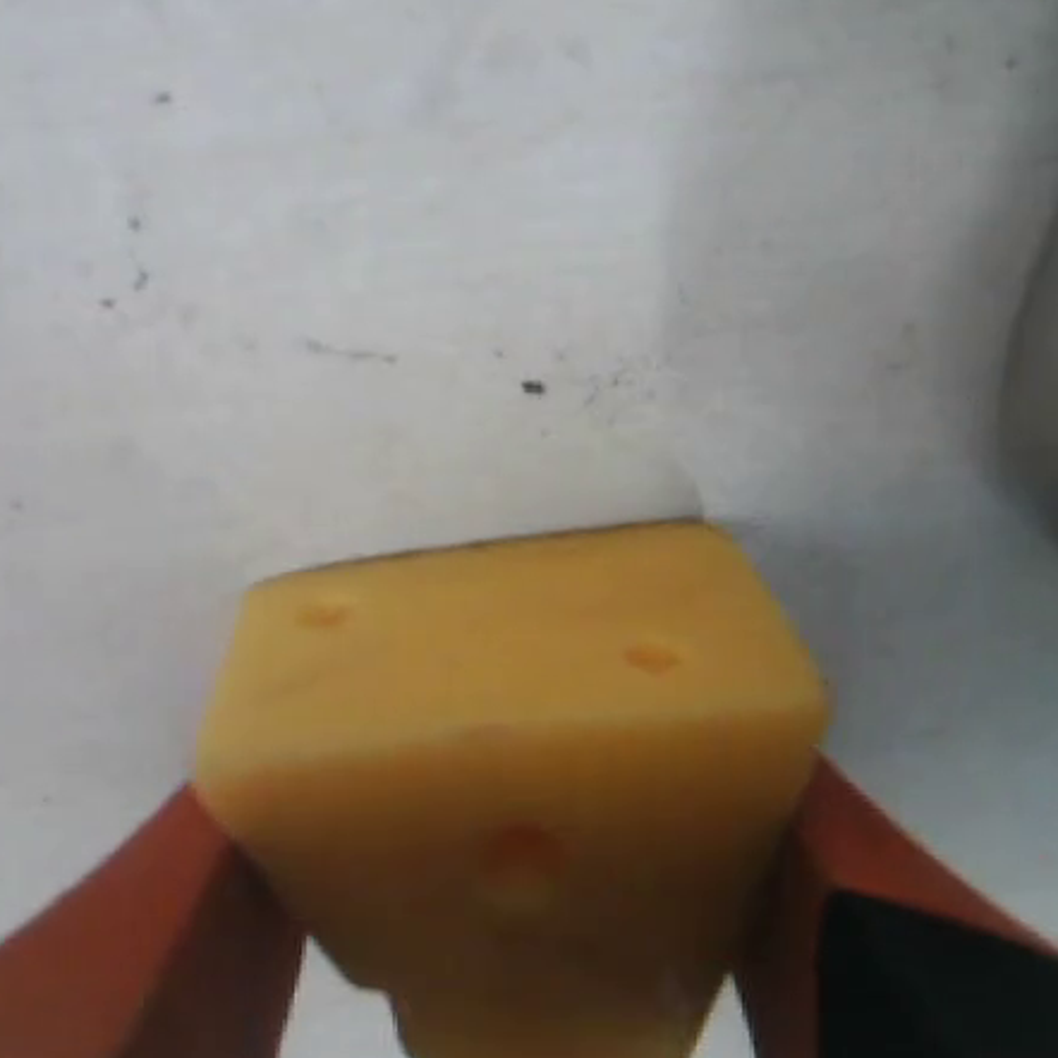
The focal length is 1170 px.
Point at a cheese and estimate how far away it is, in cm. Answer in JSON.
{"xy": [503, 721], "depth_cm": 8.7}
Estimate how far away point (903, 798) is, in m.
0.141
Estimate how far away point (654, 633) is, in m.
0.097
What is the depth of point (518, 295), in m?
0.108
